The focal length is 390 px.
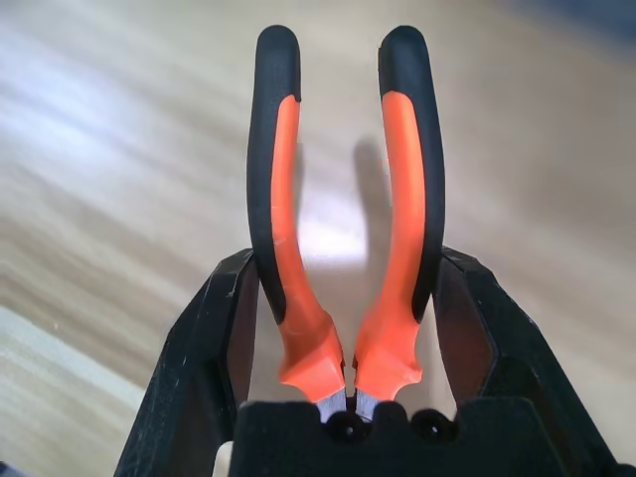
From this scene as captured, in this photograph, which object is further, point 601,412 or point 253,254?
point 601,412

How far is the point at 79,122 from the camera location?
0.188 meters

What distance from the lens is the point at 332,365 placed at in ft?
0.378

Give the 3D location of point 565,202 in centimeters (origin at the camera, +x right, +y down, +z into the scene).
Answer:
(11.1, -1.5, 17.4)

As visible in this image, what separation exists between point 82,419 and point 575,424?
0.177 metres

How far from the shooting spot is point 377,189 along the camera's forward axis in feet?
0.583

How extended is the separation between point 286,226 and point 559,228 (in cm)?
13.1

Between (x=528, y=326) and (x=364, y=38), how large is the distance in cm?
15.9

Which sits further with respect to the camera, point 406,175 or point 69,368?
point 69,368

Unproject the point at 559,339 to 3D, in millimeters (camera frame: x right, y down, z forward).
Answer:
(103, 44, 164)

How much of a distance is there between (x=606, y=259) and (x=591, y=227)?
0.60 inches

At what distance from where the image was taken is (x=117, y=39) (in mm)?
196

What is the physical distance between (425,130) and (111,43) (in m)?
0.174

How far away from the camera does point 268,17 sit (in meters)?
0.195

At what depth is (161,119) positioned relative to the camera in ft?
0.614

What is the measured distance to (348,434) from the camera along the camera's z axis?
6.1 centimetres

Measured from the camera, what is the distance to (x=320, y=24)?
194 millimetres

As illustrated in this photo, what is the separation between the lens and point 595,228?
172 mm

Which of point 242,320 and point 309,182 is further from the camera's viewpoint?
point 309,182

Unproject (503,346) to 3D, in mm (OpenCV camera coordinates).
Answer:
(38, 22, 79)

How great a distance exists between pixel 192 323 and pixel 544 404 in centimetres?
7.1
